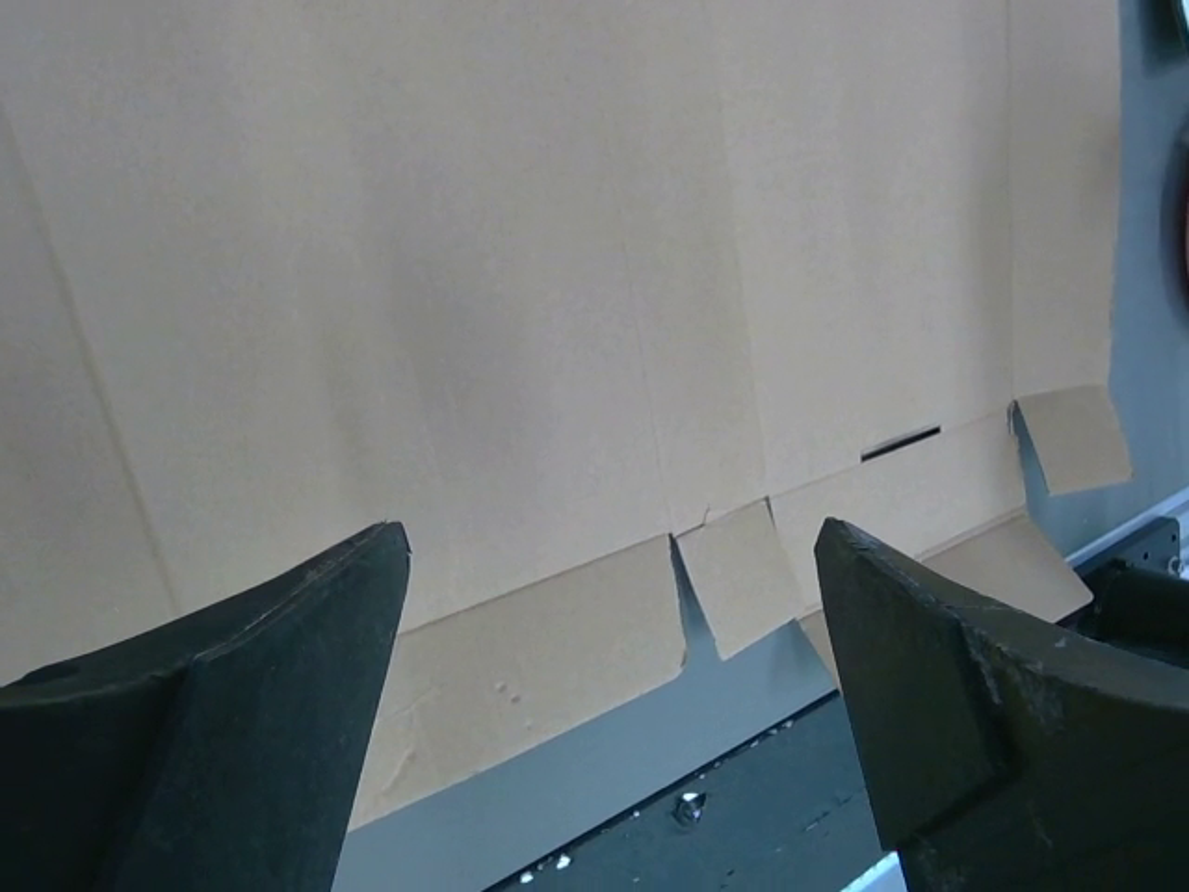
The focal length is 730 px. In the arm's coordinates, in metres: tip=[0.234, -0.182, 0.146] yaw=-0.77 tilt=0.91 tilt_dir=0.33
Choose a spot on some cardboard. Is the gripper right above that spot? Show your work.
Cardboard: pixel (554, 287)
Spot straight below the gripper: (429, 472)
Gap right in the image ~ 0.049 m
Gap up in the image ~ 0.069 m
Image right, in the arm's axes = (cos(yaw), sin(yaw)) = (cos(-0.77), sin(-0.77)) = (0.718, -0.696)
Image up, in the arm's axes = (-sin(yaw), cos(yaw)) = (0.696, 0.718)
Move = gap right * image right + gap up * image up = 0.049 * (0.718, -0.696) + 0.069 * (0.696, 0.718) = (0.083, 0.015) m
New position = tip + move = (0.234, -0.182) + (0.083, 0.015) = (0.317, -0.167) m
Length of the move = sqrt(0.083**2 + 0.015**2) = 0.084 m
Lined up (within 0.02 m)? 0.084 >= 0.02, so no
